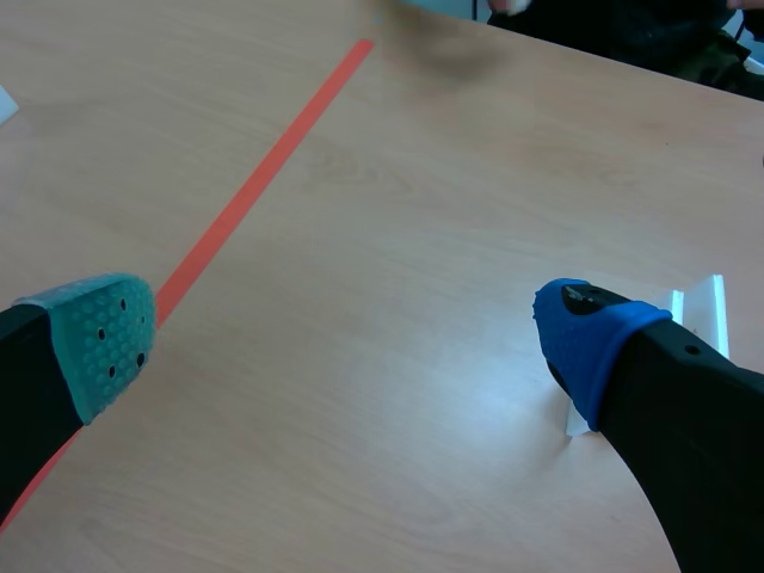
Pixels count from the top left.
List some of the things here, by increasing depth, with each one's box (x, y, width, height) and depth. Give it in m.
1. red tape strip: [0, 39, 374, 495], 0.367 m
2. white object: [0, 86, 19, 39], 0.456 m

